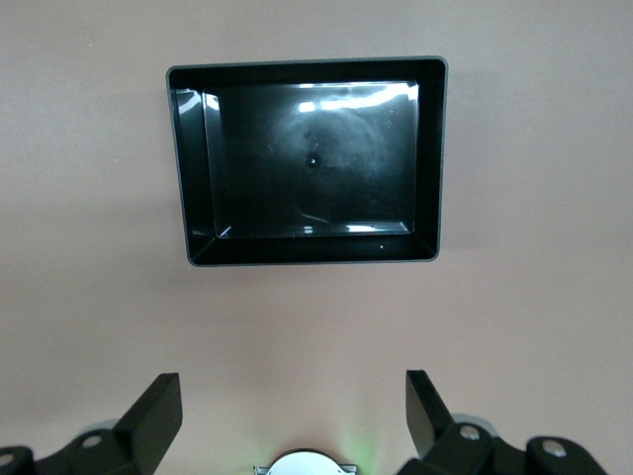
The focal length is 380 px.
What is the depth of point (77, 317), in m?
0.633
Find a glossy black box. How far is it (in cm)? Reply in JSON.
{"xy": [311, 158], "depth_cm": 55.7}
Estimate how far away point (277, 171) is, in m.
0.564
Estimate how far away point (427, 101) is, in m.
0.499
